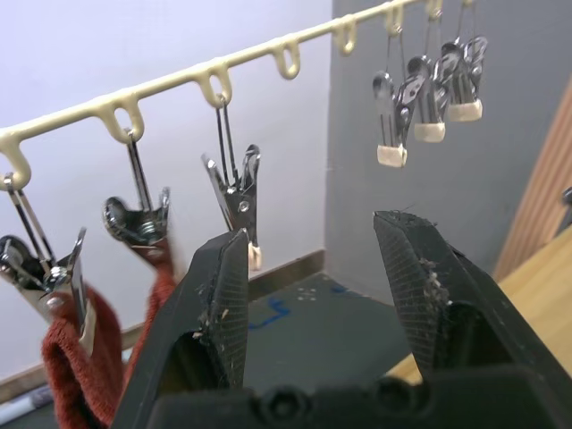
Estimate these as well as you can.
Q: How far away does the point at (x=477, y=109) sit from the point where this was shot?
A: It's roughly 22.5 cm from the lens.
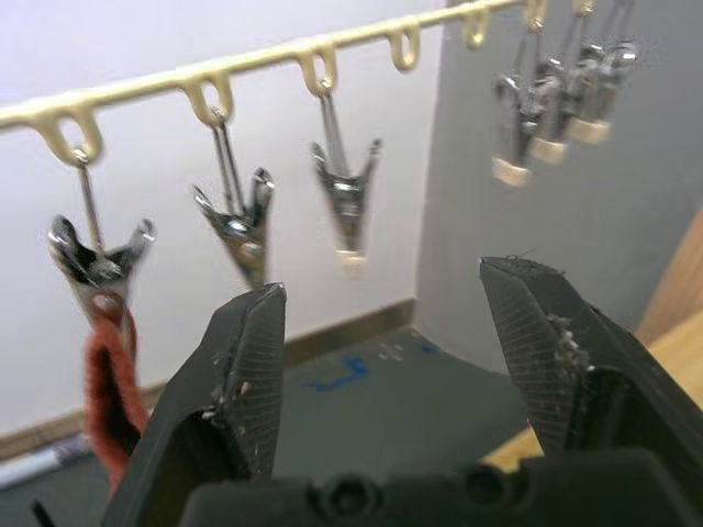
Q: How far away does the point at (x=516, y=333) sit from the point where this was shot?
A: It's roughly 8.4 cm from the lens.
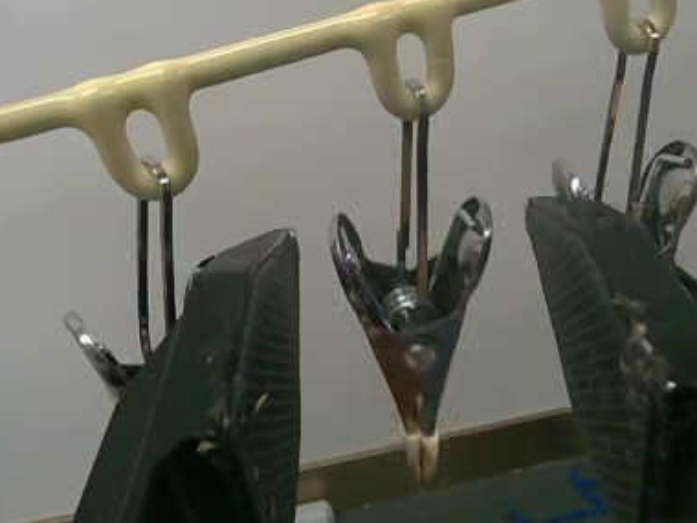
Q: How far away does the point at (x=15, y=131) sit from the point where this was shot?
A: It's roughly 9.2 cm from the lens.
